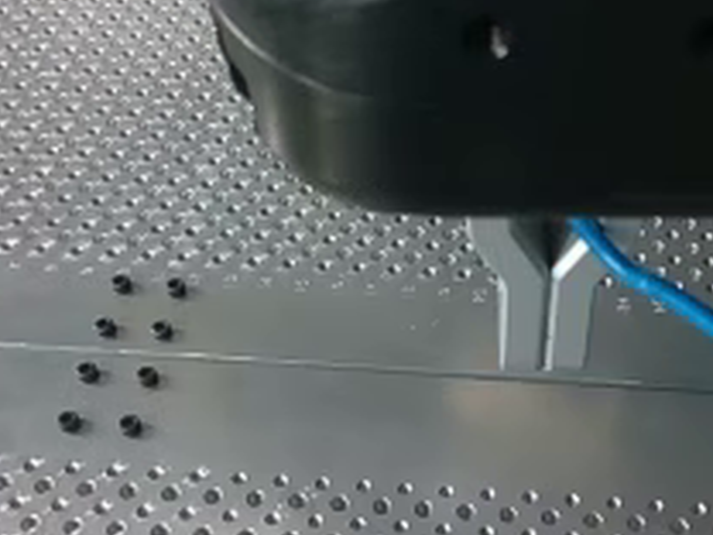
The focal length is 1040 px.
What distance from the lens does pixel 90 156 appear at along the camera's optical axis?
2.193 ft

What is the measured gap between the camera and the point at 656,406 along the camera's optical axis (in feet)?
1.693

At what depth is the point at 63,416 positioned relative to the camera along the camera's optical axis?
20.97 inches

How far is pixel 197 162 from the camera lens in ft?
2.160

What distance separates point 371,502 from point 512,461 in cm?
7.1

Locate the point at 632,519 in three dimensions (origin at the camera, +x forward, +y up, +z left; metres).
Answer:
(0.479, -0.119, -0.130)

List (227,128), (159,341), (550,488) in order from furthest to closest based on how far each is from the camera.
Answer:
(227,128) > (159,341) > (550,488)

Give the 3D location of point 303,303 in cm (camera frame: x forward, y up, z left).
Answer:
(57.7, -2.0, 2.9)

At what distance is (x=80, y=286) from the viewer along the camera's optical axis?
59.4 centimetres

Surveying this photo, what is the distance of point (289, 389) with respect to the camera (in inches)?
21.22

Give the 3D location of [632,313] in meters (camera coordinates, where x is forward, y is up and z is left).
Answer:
(0.558, -0.025, -0.151)

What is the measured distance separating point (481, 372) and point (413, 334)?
44mm

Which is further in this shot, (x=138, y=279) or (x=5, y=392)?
(x=138, y=279)

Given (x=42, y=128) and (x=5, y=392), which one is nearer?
(x=5, y=392)

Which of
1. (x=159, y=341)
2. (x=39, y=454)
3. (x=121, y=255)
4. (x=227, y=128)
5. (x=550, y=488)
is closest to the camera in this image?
(x=550, y=488)

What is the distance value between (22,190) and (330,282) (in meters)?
0.202

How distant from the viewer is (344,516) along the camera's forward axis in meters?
0.488

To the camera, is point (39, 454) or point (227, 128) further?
point (227, 128)

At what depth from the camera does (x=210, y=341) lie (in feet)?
1.846

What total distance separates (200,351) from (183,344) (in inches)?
0.43

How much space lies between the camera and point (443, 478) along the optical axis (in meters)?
0.498

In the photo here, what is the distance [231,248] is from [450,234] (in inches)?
4.97

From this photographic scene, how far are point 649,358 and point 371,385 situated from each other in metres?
0.147
